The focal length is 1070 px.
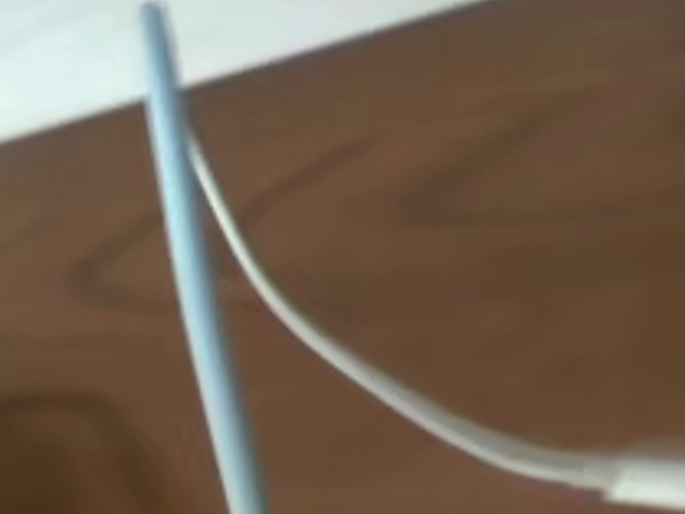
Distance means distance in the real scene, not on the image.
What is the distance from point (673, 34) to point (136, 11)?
10.31 inches

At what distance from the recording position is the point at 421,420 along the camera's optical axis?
49.3 cm

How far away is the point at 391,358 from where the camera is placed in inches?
20.06

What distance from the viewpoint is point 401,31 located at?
56.8cm

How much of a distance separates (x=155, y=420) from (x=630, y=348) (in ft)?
0.790

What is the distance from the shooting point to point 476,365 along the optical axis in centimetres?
49.1

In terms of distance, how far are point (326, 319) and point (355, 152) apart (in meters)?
0.090

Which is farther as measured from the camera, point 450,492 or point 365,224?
point 365,224

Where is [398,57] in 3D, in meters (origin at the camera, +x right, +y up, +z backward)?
(0.028, 0.105, -0.563)

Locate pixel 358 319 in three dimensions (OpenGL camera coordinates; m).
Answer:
(0.007, -0.031, -0.522)

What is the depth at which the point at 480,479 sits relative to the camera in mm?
473

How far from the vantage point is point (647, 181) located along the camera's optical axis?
0.487m

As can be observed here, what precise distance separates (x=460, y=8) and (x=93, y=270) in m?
0.248

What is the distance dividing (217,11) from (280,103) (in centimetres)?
6.5

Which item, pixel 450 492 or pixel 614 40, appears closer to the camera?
pixel 450 492

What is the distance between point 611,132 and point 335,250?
0.143m

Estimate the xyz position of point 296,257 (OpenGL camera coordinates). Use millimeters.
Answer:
(-24, 0, -549)

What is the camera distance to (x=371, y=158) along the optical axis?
549 mm

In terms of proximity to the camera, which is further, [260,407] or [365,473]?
[260,407]

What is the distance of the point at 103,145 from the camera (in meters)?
0.626

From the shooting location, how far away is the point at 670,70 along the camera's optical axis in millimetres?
500
